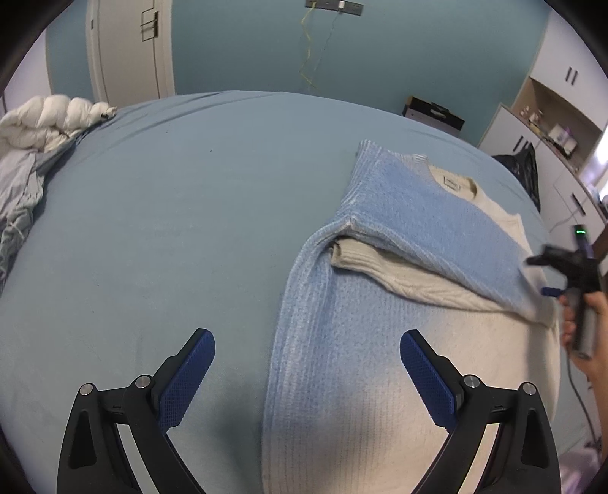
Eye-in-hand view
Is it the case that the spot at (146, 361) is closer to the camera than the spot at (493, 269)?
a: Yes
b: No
a
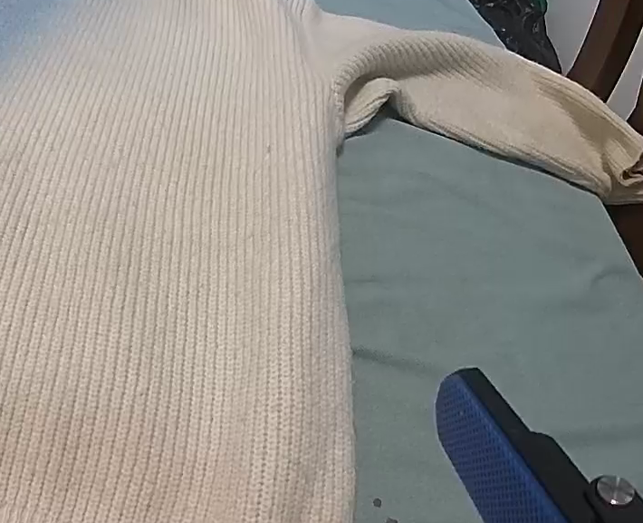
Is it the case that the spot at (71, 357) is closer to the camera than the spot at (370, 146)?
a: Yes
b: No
a
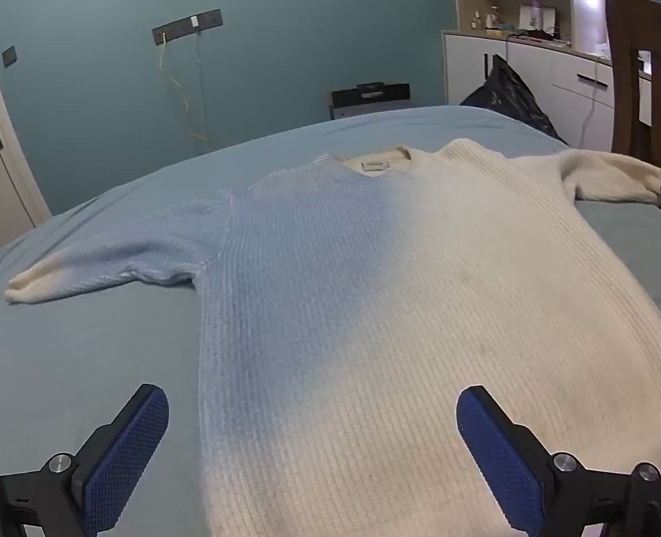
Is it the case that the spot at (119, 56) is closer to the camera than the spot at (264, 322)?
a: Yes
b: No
b
